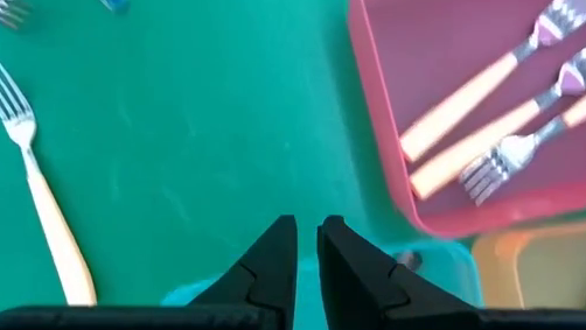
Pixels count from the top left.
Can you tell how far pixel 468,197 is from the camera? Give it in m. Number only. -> 0.281
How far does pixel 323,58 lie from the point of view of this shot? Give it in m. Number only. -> 0.294
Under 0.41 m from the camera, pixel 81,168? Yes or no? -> Yes
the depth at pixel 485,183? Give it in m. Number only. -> 0.282
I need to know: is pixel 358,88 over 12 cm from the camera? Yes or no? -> Yes
